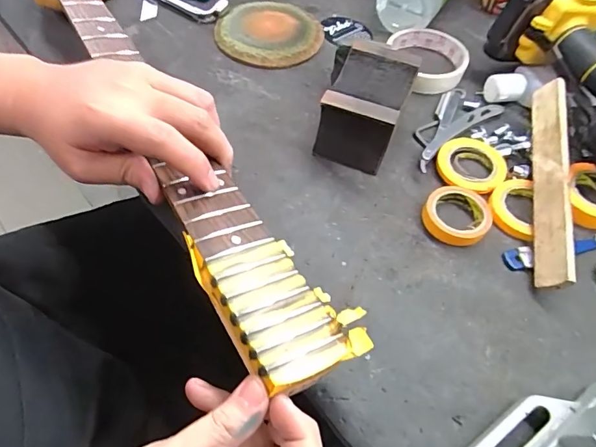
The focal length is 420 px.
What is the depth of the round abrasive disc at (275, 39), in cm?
47.6
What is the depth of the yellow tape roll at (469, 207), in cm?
35.0
